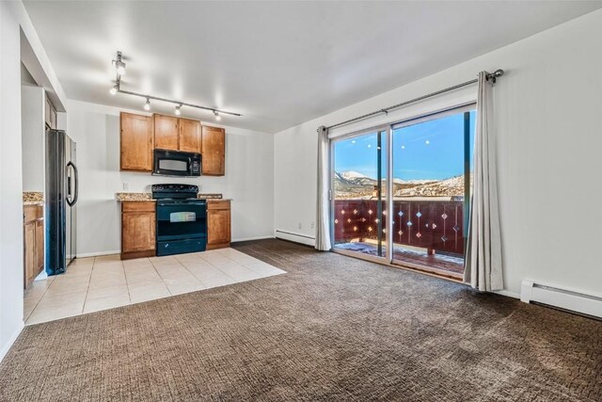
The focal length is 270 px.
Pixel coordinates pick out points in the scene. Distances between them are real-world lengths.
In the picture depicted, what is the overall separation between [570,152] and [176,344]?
11.8ft

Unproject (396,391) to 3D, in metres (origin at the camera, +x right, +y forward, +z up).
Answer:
(0.50, 1.43, -1.00)

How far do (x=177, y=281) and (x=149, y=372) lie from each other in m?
1.81

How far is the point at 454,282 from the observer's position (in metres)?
3.18

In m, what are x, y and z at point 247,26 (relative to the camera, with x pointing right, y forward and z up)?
(-0.48, 2.45, 1.57)

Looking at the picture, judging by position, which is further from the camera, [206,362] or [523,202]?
[523,202]

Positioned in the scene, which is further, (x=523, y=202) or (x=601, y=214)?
(x=523, y=202)

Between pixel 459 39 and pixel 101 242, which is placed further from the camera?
pixel 101 242

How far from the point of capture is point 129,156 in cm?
460

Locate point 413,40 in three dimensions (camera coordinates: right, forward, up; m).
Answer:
(1.10, 2.66, 1.57)

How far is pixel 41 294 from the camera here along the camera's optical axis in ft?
9.15

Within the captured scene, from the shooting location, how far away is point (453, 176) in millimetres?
3441

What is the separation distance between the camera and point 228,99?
14.1 feet

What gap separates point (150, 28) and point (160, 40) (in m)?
0.19

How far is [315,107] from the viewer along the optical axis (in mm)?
4699

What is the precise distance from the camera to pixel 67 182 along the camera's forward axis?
11.9 feet

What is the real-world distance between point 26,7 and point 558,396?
4.42 m

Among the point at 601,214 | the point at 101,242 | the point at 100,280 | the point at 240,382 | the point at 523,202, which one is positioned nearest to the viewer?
the point at 240,382

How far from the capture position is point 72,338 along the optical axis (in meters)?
1.95

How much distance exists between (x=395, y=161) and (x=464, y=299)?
2.05 m

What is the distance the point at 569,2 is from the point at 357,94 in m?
2.32

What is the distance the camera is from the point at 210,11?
2.25m

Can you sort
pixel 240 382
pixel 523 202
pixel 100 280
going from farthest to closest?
pixel 100 280, pixel 523 202, pixel 240 382
